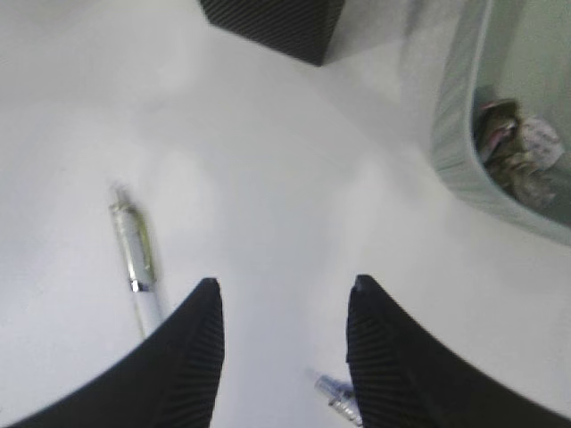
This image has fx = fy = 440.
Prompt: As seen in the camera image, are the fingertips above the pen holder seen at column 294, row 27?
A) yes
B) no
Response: B) no

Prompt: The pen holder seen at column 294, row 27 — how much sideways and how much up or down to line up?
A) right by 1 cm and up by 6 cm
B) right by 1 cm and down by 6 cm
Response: A) right by 1 cm and up by 6 cm

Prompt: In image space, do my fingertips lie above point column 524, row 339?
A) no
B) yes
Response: B) yes

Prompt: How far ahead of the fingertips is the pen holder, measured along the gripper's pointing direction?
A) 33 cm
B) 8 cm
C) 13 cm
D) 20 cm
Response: C) 13 cm

